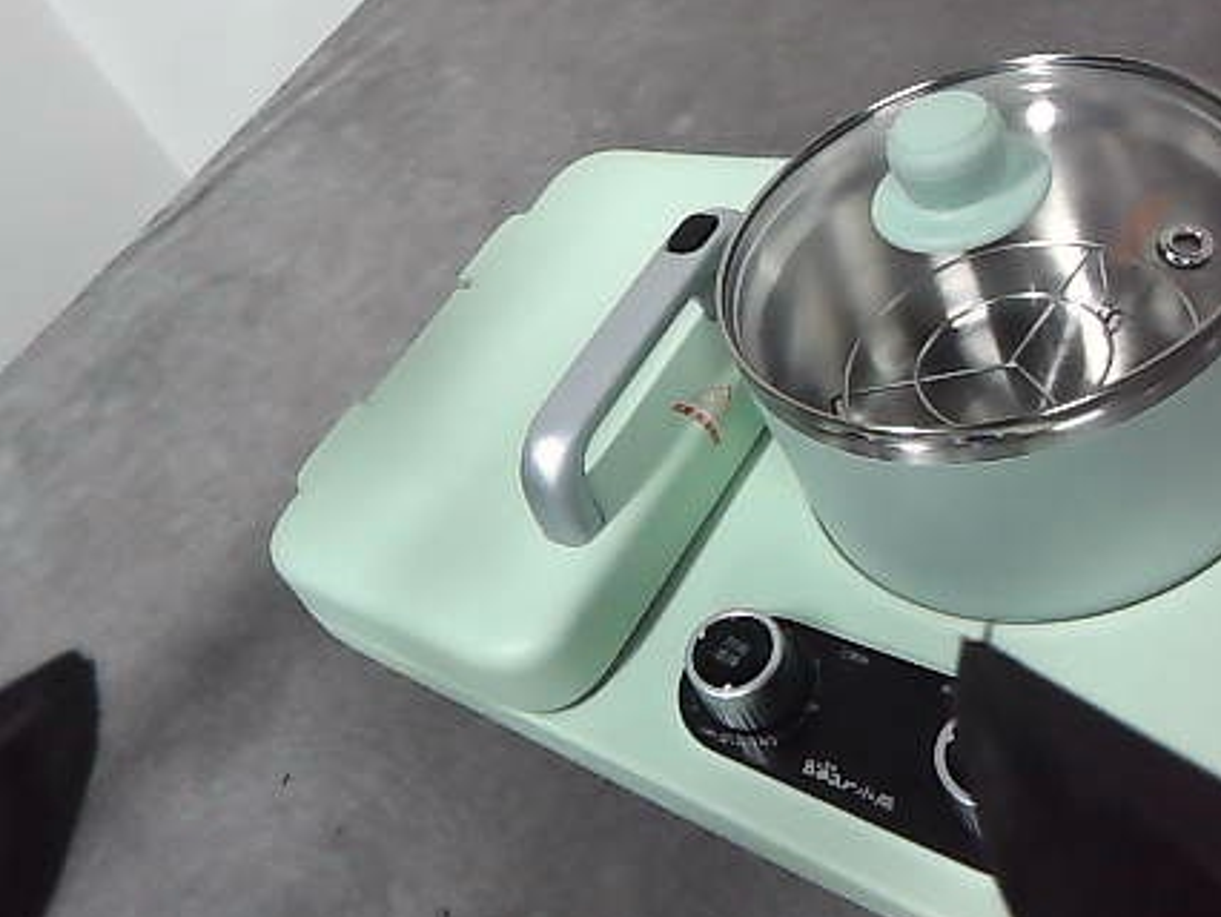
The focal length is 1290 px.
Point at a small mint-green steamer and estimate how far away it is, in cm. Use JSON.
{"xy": [1013, 310], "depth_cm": 36.0}
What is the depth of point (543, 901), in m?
0.46
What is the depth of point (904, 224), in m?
0.37
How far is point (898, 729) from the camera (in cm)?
38.2
